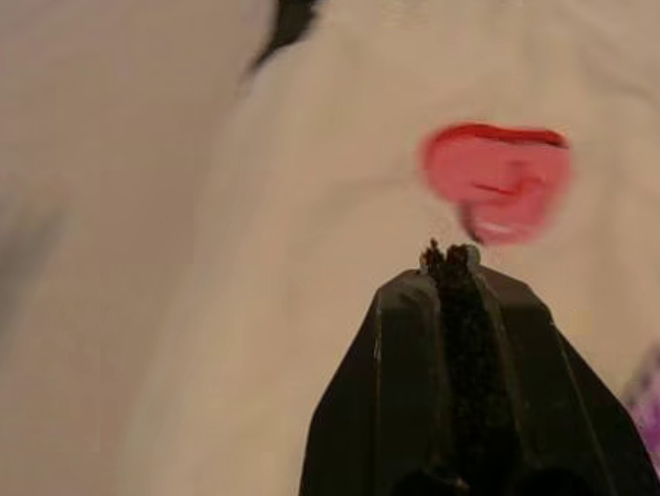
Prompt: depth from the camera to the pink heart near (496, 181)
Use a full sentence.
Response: Along the camera's viewing axis, the pink heart near (496, 181) is 10.4 in out.

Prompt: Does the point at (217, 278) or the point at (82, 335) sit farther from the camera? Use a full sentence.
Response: Between the point at (217, 278) and the point at (82, 335), the one lying at greater depth is the point at (82, 335).

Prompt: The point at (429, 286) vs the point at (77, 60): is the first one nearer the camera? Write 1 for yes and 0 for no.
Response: 1

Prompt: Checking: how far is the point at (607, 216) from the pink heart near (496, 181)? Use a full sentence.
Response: The distance of the point at (607, 216) from the pink heart near (496, 181) is about 2.0 in.

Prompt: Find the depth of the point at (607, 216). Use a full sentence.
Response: The depth at the point at (607, 216) is 9.6 in.

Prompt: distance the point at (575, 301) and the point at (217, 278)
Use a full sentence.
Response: The distance from the point at (575, 301) to the point at (217, 278) is 6.1 in.

